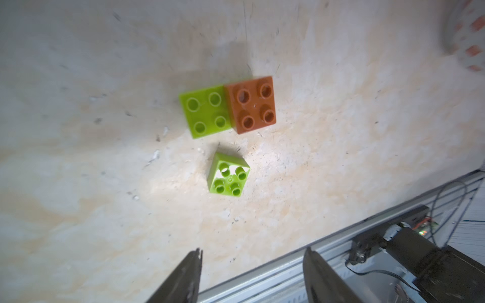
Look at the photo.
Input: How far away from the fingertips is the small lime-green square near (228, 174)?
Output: 7.0 cm
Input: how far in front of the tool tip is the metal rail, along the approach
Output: 10.0 cm
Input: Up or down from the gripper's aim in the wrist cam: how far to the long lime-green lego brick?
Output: Up by 6.0 cm
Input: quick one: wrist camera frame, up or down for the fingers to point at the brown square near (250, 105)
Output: Up
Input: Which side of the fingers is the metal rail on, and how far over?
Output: Right by 4.4 cm
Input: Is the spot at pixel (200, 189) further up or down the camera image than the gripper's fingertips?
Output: Up
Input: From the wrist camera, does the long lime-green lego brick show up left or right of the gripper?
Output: Left
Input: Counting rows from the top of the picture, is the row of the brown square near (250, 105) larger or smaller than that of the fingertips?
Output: Smaller
